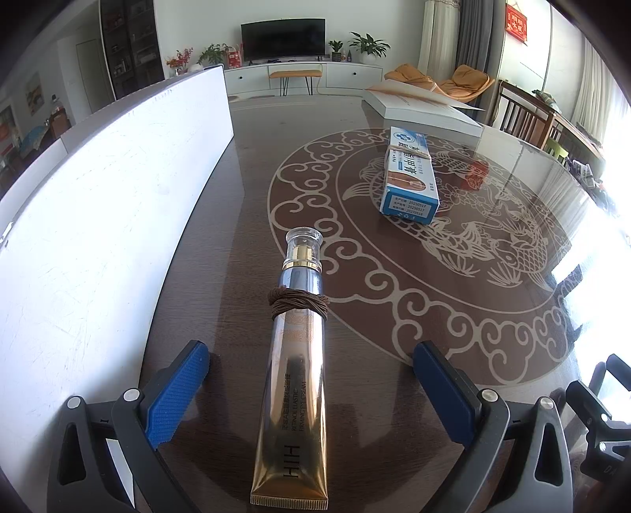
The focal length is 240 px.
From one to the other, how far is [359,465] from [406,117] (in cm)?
43.1

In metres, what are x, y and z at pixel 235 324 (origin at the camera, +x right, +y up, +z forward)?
(-0.041, -0.028, 0.126)

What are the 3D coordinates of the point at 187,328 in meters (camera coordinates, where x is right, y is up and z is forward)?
(-0.070, -0.032, 0.124)

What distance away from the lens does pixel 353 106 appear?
352mm

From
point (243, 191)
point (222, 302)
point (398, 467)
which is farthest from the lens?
point (243, 191)

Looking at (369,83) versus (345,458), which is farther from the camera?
(369,83)

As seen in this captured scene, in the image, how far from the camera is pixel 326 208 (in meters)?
0.180

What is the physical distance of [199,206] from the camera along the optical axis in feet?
0.607

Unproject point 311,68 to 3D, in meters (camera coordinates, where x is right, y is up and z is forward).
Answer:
(0.013, 2.100, 1.830)

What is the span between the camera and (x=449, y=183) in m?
0.211

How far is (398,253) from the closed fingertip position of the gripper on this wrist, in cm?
8.0

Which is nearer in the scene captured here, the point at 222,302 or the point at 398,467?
the point at 398,467

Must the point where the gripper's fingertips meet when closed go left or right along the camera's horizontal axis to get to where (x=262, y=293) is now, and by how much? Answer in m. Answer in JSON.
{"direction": "left", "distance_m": 0.027}

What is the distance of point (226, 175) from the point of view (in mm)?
211

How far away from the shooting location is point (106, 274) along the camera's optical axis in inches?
3.34

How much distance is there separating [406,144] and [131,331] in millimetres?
266

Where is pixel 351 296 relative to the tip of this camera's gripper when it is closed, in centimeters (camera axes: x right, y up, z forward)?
(2.4, 2.1, 0.6)

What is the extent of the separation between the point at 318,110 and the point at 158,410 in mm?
415

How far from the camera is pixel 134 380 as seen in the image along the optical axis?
97 millimetres

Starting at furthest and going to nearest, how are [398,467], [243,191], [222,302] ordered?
[243,191], [222,302], [398,467]

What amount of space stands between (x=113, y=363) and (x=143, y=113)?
14.2 cm

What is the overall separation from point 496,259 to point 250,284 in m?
0.187

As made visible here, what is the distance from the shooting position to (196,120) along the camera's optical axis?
6.29 inches

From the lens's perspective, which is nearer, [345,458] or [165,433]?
[165,433]

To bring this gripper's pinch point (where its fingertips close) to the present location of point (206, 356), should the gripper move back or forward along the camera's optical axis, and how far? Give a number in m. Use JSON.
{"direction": "back", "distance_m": 0.023}

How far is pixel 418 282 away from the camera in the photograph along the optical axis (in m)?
0.142
